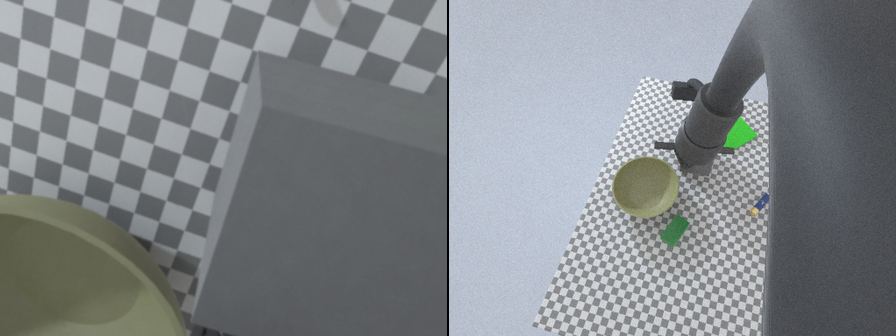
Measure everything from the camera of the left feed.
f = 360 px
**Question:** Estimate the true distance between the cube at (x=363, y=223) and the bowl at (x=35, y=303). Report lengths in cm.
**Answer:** Roughly 17.0 cm in a straight line.

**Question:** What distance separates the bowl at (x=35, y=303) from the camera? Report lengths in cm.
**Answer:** The bowl at (x=35, y=303) sits about 17.9 cm away.

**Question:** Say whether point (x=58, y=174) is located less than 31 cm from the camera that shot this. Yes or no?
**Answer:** yes

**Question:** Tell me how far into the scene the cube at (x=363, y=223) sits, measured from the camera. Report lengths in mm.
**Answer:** Depth: 76 mm.

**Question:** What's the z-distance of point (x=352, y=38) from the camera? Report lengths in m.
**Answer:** 0.115 m from the camera.

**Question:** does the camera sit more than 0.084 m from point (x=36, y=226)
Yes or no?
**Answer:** yes

